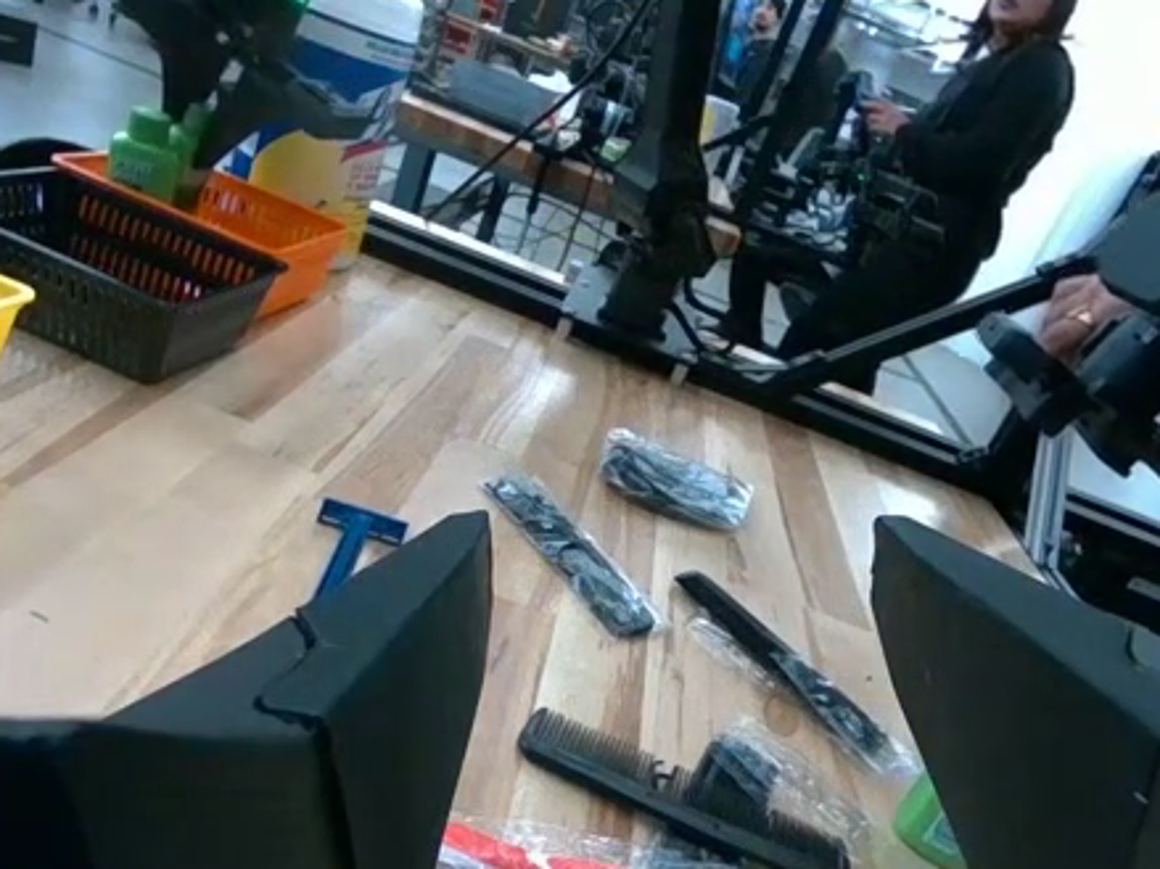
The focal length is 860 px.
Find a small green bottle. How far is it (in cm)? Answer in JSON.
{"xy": [144, 167], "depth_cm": 52.3}
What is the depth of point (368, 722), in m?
0.067
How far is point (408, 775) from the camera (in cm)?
7.6
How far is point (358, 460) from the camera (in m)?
0.450
